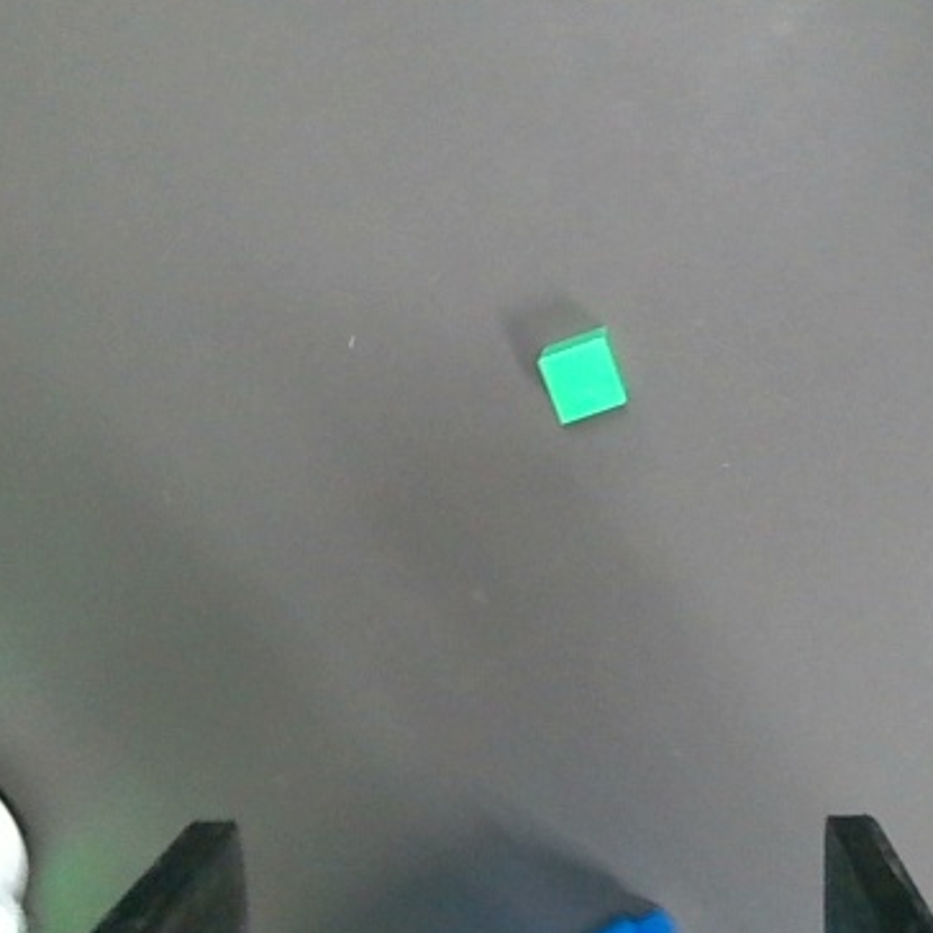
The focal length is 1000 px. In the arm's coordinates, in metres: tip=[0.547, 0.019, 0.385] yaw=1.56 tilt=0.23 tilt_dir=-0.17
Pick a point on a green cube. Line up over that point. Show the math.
Green cube: at (577, 367)
Where the gripper would land: (605, 400)
Error right in the picture ≈ -0.013 m
Error up in the picture ≈ 0.017 m
Picture right, in the arm's axes = (cos(yaw), sin(yaw)) = (cos(1.56), sin(1.56)) = (0.011, 1.000)
Picture up, in the arm's axes = (-sin(yaw), cos(yaw)) = (-1.000, 0.011)
Move = error right * picture right + error up * picture up = -0.013 * (0.011, 1.000) + 0.017 * (-1.000, 0.011) = (-0.017, -0.013) m
New position = tip + move = (0.547, 0.019) + (-0.017, -0.013) = (0.530, 0.006) m
Distance to move = sqrt((-0.017)^2 + (-0.013)^2) = 0.021 m
Lined up before moving (within 0.02 m)? 0.021 >= 0.02, so no
